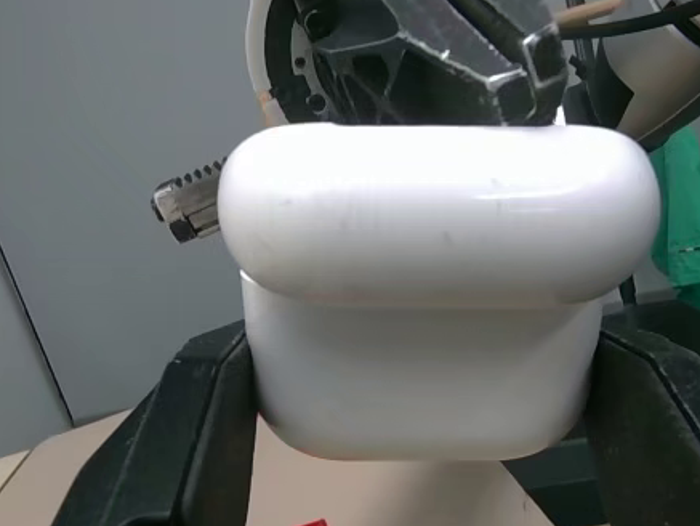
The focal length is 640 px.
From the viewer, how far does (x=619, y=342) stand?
83mm

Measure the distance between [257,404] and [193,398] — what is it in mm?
19

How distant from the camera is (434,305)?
0.240ft

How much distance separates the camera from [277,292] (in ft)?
0.247

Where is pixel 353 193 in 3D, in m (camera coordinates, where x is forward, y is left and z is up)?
(0.067, 0.000, 0.007)

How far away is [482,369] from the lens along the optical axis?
0.273 ft

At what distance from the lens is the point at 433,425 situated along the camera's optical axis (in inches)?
3.37

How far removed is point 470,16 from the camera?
0.256 feet

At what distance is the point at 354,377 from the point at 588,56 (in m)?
0.281

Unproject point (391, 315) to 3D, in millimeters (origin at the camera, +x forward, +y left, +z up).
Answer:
(80, -5, -7)

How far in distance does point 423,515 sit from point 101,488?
292 mm

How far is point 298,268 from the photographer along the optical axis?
7.0 centimetres

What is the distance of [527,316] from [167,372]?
1.80 inches

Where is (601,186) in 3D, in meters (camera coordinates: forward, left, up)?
(0.065, -0.026, 0.008)

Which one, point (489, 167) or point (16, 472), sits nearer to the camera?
point (489, 167)

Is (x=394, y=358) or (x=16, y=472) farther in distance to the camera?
(x=16, y=472)

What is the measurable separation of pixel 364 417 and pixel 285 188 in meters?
0.036

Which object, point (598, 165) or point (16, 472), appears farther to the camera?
point (16, 472)

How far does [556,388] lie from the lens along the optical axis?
3.26 inches

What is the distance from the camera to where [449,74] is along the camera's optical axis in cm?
7.8
